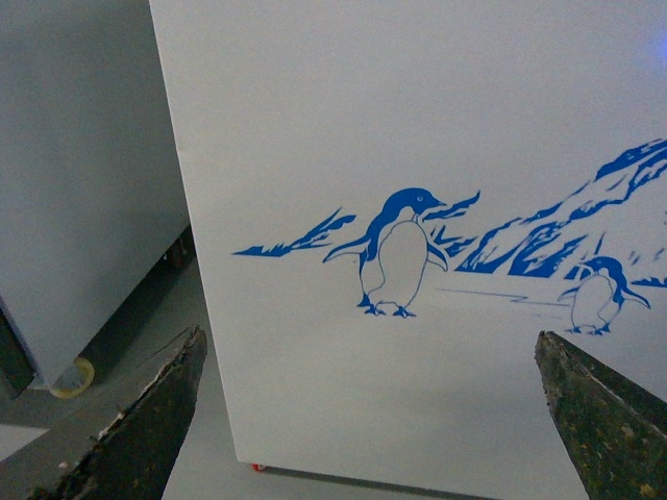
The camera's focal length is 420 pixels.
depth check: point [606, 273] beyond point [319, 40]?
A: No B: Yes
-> B: Yes
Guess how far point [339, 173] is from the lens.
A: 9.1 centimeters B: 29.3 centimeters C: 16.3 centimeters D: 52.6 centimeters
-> B: 29.3 centimeters
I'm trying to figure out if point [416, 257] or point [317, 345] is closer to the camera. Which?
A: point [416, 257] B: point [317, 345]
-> A: point [416, 257]
